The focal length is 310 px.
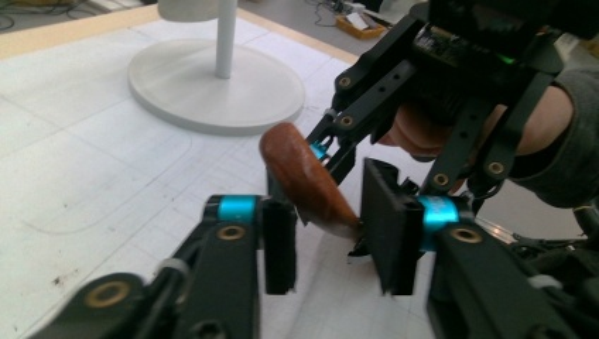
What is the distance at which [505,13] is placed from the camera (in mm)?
120

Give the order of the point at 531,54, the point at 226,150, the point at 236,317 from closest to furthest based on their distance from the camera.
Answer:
the point at 236,317
the point at 531,54
the point at 226,150

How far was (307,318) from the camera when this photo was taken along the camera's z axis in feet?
0.649

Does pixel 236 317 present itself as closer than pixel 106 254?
Yes

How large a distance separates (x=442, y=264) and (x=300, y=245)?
17.8 cm

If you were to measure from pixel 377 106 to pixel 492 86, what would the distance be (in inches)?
1.94

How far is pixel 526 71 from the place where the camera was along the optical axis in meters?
0.133

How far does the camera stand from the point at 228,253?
2.45 inches

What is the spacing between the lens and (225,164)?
28.3 cm

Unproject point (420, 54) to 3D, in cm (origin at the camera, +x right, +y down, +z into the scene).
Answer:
(5.8, -5.4, 14.4)

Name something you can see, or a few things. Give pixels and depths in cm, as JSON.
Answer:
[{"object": "handle", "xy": [304, 175], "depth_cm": 8.5}]

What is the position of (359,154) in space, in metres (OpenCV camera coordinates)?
(0.069, -0.015, 0.346)

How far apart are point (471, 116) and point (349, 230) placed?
0.268ft

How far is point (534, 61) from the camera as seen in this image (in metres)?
0.132

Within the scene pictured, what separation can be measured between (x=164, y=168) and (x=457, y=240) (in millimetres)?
246

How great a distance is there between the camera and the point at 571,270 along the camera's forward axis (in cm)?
27.9

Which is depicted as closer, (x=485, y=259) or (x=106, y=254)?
(x=485, y=259)

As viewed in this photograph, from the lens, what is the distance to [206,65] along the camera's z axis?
38.2 centimetres
